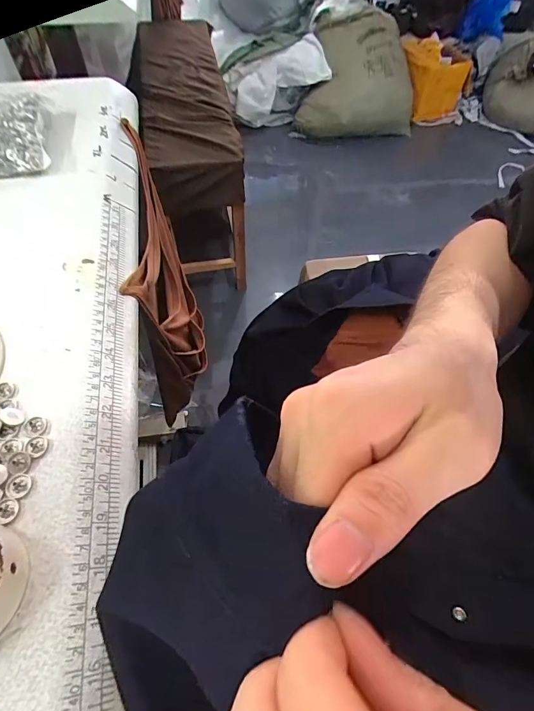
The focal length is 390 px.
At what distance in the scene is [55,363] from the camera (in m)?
0.294

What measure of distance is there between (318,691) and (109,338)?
28.8 centimetres

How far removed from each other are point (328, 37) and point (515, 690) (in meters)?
1.992

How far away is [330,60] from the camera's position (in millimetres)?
1617

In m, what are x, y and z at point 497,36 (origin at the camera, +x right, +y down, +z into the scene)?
(1.054, -1.456, 1.814)

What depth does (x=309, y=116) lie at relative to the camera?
1580mm

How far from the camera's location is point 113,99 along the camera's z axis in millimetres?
494

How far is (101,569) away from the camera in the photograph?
233mm

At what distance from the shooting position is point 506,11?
1.830m

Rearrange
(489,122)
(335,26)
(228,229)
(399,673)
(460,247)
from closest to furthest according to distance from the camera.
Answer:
(399,673), (460,247), (228,229), (335,26), (489,122)

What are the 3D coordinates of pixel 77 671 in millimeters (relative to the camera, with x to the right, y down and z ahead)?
(-98, 163, 202)

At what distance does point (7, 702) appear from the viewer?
0.626ft

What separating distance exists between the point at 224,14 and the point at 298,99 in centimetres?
41.9

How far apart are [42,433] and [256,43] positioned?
5.917 feet

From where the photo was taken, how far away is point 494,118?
196.4 cm

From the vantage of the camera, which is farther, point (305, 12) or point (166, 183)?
point (305, 12)

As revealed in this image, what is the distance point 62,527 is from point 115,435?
6.7 centimetres

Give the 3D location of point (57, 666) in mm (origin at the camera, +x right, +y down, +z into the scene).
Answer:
(-107, 159, 200)

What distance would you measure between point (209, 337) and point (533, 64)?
5.887 feet

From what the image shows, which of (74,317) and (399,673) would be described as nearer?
(399,673)

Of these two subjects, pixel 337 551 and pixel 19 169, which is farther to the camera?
pixel 19 169

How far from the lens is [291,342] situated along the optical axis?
1.982 ft

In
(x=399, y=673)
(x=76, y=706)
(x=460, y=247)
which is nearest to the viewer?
(x=399, y=673)
